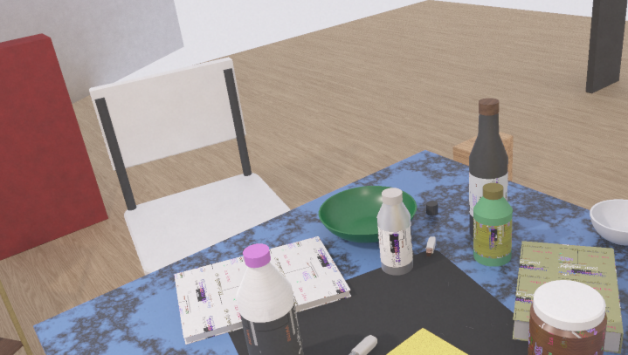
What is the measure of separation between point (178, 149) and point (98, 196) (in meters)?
1.085

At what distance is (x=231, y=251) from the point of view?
1051 mm

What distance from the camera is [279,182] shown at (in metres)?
2.980

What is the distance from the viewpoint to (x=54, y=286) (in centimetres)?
239.8

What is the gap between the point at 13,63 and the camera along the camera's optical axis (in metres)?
2.434

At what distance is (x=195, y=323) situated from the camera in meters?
0.867

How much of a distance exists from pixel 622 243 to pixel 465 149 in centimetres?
151.6

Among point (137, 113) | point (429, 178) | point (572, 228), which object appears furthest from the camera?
point (137, 113)

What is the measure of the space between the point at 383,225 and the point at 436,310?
14.3cm

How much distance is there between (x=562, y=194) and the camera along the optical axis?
2.538 meters

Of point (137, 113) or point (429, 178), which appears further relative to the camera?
point (137, 113)

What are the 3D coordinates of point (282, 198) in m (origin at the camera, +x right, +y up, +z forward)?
(-0.146, -0.098, 2.827)

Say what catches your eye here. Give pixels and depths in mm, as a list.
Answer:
- bottle (395, 234): 895 mm
- bowl (358, 213): 1099 mm
- book (223, 279): 956 mm

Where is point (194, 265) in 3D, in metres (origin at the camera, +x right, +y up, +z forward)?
(-0.202, -0.149, 1.026)

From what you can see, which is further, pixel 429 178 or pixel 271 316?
pixel 429 178

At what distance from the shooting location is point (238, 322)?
2.809 feet

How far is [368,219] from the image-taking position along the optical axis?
108.2 cm

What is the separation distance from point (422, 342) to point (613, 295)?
26.2 centimetres
